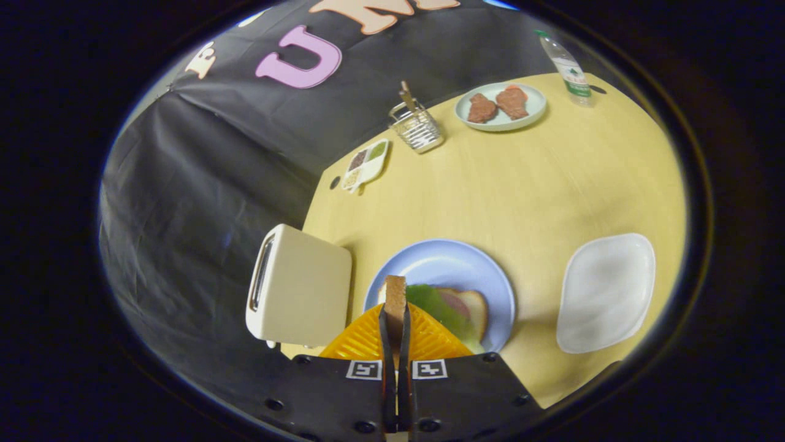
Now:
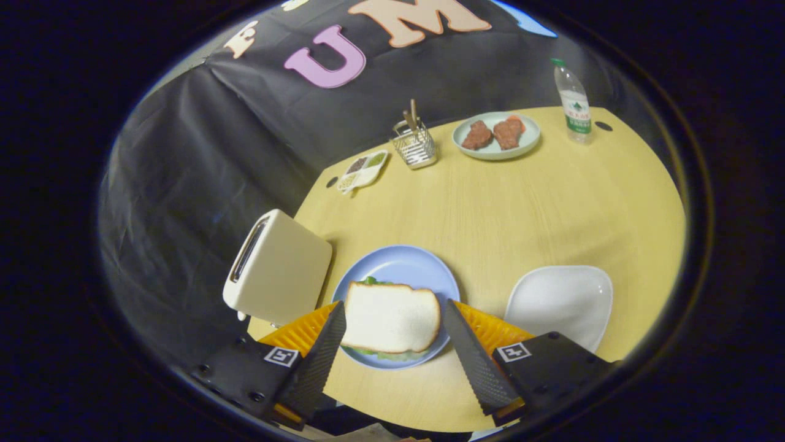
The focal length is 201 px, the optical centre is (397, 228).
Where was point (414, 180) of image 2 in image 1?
[425, 165]
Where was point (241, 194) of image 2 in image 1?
[244, 213]
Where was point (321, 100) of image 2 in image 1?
[303, 101]
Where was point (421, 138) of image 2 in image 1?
[423, 119]
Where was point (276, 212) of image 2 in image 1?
[281, 227]
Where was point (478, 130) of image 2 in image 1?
[479, 103]
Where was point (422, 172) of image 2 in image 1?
[432, 154]
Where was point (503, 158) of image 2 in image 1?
[516, 127]
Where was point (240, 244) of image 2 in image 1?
[252, 267]
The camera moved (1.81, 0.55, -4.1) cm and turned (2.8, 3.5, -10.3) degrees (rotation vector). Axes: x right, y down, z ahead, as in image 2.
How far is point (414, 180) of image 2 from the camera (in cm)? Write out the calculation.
In image 1: (425, 165)
Lens distortion: too large to triangulate
Depth ≈ 43.1 cm
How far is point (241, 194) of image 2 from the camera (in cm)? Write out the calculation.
In image 1: (244, 213)
Lens distortion: too large to triangulate
Depth ≈ 60.7 cm
